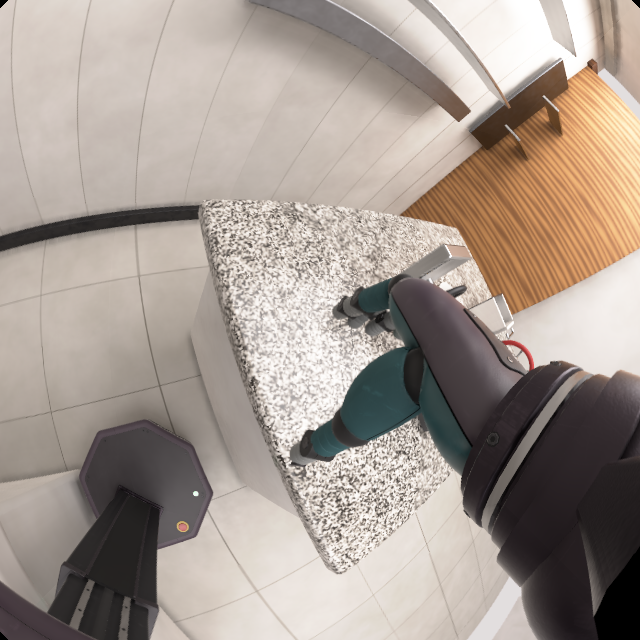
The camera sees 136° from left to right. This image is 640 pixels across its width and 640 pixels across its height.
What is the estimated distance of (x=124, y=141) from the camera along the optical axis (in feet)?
2.600

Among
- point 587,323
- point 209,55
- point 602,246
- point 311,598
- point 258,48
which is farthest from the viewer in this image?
point 587,323

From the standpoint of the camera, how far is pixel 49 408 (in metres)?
0.737

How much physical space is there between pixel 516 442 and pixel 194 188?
1.668 m

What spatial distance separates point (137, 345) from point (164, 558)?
1057 mm

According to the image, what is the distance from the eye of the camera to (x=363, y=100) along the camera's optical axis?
1.092m

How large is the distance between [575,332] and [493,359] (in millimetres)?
2536

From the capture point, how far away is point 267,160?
133.7 centimetres

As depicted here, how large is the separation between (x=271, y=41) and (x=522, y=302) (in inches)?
93.36

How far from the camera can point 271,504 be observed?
113.4cm

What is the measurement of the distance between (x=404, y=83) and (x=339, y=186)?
91.7cm

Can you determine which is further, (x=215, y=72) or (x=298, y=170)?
(x=298, y=170)

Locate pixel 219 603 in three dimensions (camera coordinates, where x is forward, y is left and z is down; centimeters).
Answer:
(73.9, 50.5, 142.6)

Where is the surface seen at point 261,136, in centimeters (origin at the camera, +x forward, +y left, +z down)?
(115.0, 30.3, -95.1)

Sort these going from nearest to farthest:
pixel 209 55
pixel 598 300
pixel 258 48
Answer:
pixel 209 55 → pixel 258 48 → pixel 598 300

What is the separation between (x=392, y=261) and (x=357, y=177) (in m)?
1.260

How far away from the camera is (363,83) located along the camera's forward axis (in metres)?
0.977

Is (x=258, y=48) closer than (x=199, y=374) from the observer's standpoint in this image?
Yes

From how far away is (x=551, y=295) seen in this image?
1557 millimetres

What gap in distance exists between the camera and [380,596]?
1116 millimetres

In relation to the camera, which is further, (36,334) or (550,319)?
(550,319)

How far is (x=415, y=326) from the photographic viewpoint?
102mm

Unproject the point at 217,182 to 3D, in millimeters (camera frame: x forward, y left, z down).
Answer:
(1343, 594, -796)
